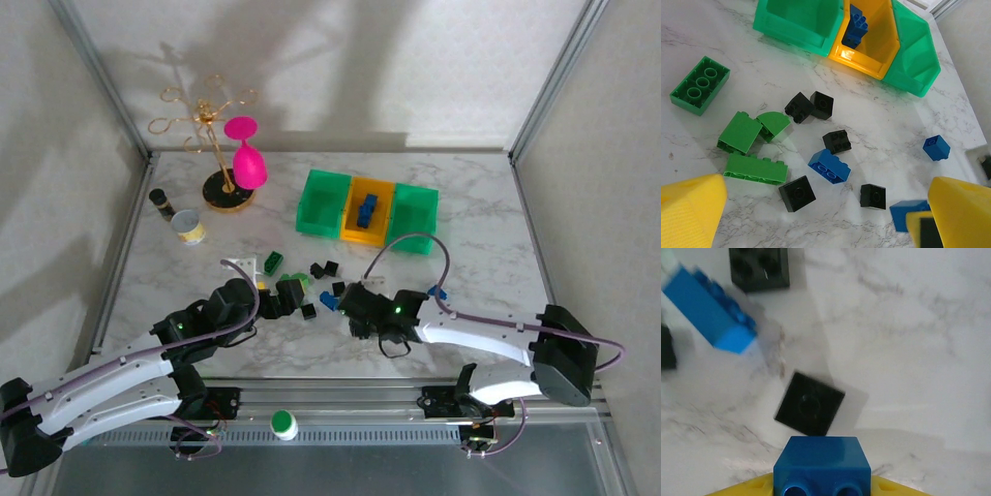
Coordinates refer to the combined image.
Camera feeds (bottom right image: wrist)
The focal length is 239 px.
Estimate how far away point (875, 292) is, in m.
0.149
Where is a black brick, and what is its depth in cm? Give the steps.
Position in the image: (758, 267)
Edges: (730, 271), (788, 267)
Size in the image = √((788 - 730)² + (271 - 267)²) = 58 px
True size ≈ 3.4 cm
Depth = focal length × true size / size in the image = 239 × 3.4 / 58 = 14.0 cm
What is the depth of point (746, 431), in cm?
16.5
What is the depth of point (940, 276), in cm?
14.3
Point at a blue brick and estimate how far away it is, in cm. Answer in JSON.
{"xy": [821, 460], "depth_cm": 8.5}
